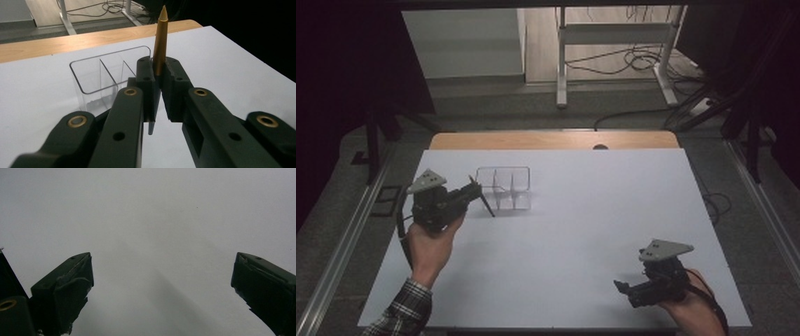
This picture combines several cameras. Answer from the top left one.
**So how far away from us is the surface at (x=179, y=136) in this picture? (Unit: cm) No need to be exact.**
Approx. 27 cm.

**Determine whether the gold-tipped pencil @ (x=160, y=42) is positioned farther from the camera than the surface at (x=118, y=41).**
No.

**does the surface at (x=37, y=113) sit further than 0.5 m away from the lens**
No.

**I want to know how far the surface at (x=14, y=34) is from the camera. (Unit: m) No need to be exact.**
Approx. 1.31 m.

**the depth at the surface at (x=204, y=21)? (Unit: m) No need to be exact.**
Approx. 1.37 m.

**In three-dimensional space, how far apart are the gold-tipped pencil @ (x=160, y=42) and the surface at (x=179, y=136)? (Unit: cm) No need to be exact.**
Approx. 22 cm.

